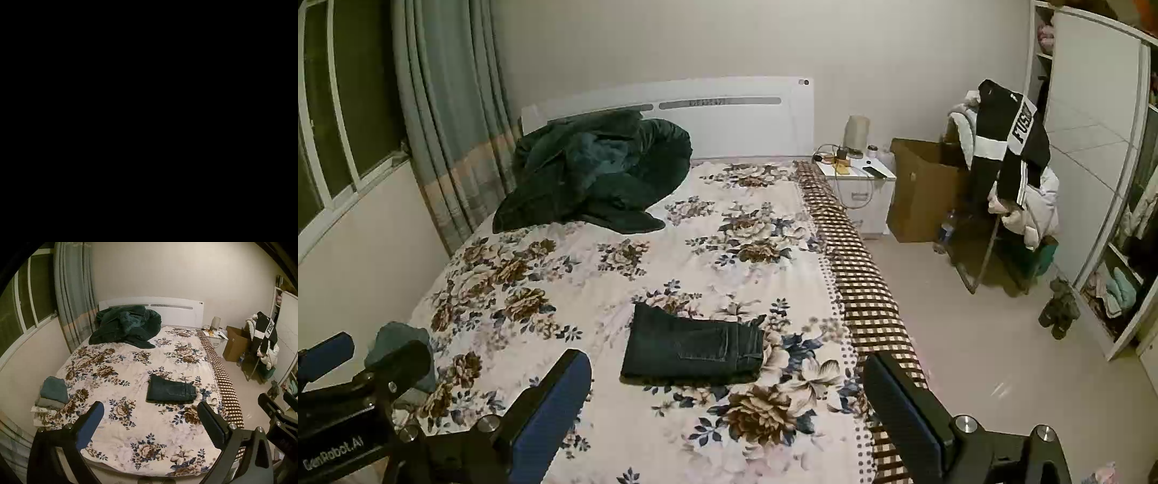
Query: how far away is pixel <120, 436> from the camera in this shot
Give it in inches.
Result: Maybe 22.3 inches.
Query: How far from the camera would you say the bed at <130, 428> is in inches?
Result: 23.8 inches or so.
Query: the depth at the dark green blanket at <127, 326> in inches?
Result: Close to 46.9 inches.
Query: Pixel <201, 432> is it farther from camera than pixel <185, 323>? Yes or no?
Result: no
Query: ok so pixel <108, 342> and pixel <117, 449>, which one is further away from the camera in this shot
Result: That's pixel <108, 342>.
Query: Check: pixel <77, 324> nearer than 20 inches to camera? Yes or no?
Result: no
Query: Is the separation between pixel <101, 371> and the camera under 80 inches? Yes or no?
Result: yes
